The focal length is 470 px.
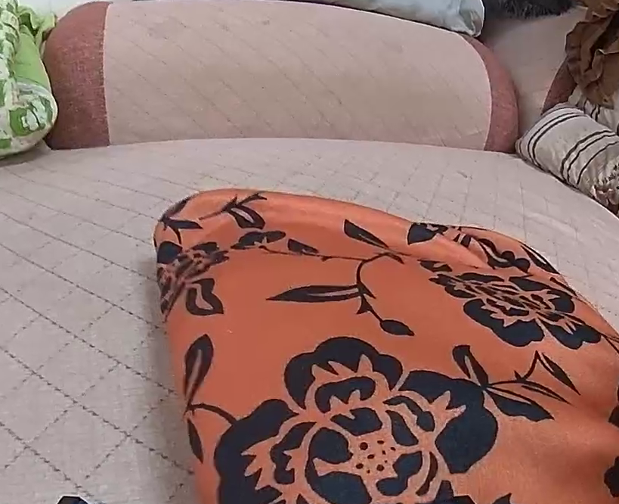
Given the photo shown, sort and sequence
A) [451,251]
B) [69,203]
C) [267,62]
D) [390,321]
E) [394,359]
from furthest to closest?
[267,62] → [69,203] → [451,251] → [390,321] → [394,359]

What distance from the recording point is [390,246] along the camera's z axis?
255mm

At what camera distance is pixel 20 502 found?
0.138 meters

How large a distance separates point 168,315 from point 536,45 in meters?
0.970

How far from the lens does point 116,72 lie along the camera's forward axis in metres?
0.578

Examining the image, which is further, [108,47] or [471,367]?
[108,47]

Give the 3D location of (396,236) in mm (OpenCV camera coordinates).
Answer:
(49, -10, 263)

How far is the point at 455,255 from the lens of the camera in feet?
0.844

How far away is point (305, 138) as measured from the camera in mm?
659

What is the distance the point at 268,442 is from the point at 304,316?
0.055 meters

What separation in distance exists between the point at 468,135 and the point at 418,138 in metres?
0.107

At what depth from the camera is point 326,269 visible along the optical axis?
202 mm

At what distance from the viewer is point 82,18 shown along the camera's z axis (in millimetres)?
604

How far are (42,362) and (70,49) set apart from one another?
54.8 cm

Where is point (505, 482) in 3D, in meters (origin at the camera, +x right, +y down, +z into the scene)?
(0.057, 0.061, 0.111)

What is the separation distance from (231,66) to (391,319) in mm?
563

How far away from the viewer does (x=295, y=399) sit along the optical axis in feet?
0.438

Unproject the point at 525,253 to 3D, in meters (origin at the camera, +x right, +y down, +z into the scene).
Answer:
(0.131, -0.005, 0.262)

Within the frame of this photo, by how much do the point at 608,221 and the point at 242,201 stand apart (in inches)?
22.06

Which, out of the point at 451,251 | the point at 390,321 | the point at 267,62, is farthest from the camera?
the point at 267,62

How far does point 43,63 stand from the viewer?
57.5 centimetres

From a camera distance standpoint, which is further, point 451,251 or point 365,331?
point 451,251

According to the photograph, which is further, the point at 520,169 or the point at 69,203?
the point at 520,169
